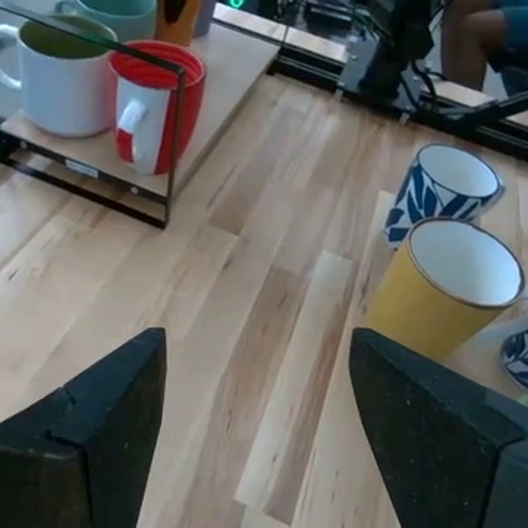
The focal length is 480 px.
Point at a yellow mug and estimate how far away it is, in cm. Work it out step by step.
Location: (445, 307)
Endpoints: (392, 260), (495, 316)
Size in the image = sqrt((495 - 392)**2 + (316 - 260)**2) = 117 px
Physical size ~ 8.5 cm
Depth = focal length * physical size / size in the image = 480 * 8.5 / 117 = 34.9 cm
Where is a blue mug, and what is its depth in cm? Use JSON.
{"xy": [451, 188], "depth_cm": 47.6}
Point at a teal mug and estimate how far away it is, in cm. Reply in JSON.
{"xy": [132, 30], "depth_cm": 49.6}
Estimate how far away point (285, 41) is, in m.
0.800
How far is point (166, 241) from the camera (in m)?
0.491
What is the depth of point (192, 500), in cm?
33.5
